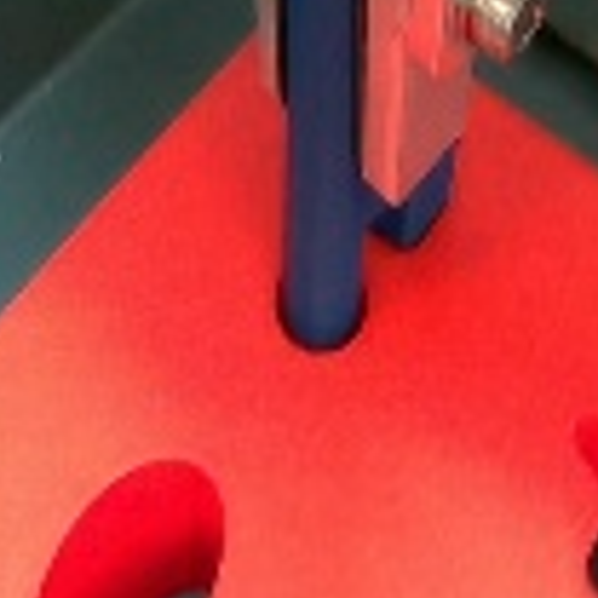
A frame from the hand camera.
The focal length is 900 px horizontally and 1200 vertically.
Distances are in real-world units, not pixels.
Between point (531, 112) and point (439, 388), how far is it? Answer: 4.7 in
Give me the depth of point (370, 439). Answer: 6.2 in
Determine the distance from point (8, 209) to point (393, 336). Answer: 5.1 in
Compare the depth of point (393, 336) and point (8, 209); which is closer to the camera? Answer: point (393, 336)
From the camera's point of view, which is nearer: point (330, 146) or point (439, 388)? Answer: point (330, 146)
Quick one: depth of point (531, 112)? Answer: 10.3 in
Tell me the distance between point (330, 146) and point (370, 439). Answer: 1.7 in
